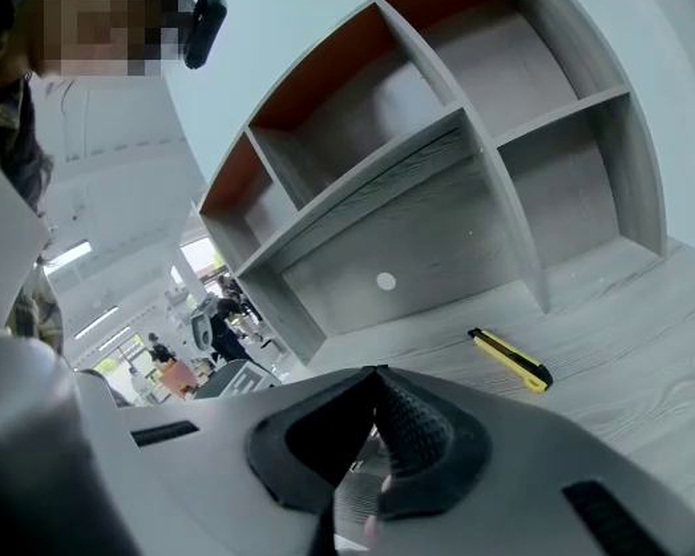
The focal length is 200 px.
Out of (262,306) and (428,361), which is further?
(262,306)

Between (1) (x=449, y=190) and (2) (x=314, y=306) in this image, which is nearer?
(1) (x=449, y=190)

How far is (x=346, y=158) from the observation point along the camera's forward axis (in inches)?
15.51

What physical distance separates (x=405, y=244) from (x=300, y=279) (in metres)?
0.34

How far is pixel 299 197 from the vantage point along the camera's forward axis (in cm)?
35.9

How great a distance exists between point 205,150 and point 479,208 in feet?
2.76

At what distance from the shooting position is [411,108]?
0.29 meters

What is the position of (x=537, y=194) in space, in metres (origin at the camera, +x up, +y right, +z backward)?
(0.150, 0.343, -0.251)

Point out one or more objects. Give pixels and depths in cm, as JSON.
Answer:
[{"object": "knife", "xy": [512, 358], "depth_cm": 21.0}]

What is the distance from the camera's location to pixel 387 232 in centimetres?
43.1

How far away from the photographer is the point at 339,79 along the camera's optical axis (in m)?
0.30

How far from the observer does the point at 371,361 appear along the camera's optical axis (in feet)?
1.45

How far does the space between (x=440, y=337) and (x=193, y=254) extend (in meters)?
4.27

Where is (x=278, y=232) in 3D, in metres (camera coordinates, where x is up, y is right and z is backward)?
(0.089, -0.138, -0.389)

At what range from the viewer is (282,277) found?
64.5cm

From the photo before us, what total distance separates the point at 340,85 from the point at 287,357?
3.11 m

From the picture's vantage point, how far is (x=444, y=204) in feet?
1.14

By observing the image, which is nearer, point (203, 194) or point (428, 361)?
point (428, 361)
